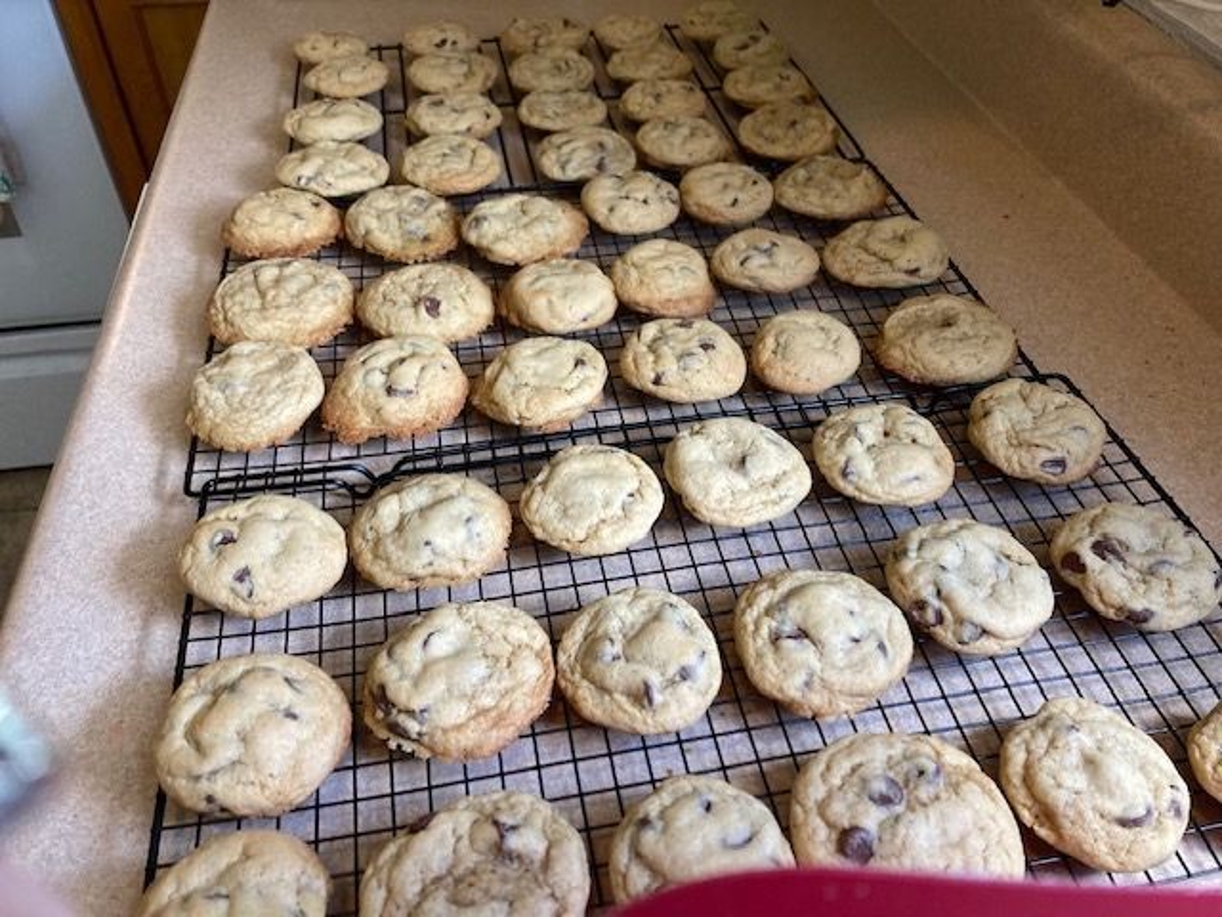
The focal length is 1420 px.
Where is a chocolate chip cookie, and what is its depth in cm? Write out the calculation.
Pixel: (902, 809)
Edge pixels: (793, 791), (1016, 828)
Size in the image = sqrt((1016 - 793)^2 + (828 - 791)^2) = 226 px
True size: about 7.3 cm
Distance = focal length * true size / size in the image = 1420 * 7.3 / 226 = 45.9 cm
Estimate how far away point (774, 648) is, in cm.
50.0
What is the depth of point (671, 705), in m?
0.485
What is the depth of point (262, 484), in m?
0.570
